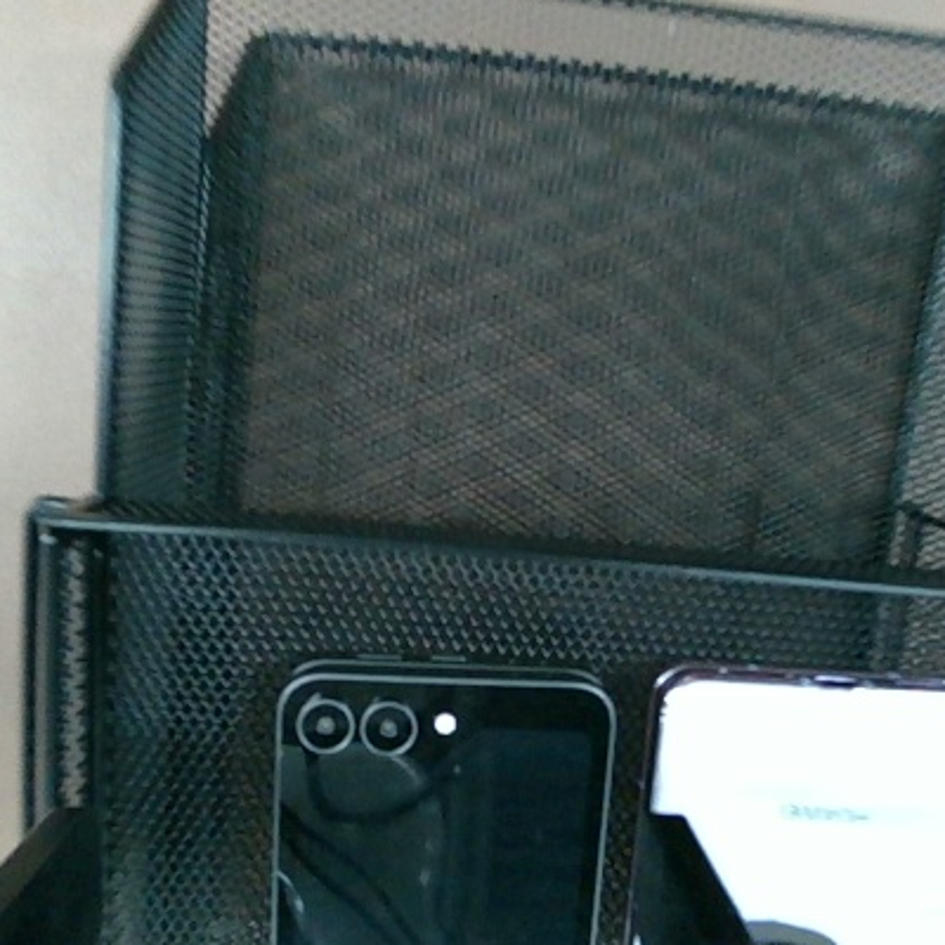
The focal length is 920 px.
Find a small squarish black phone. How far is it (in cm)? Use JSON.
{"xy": [440, 842], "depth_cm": 21.0}
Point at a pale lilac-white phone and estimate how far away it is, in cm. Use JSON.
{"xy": [828, 842], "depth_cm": 19.8}
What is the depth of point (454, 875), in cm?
21.1
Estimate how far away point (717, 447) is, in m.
0.326
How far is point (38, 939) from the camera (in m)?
0.126
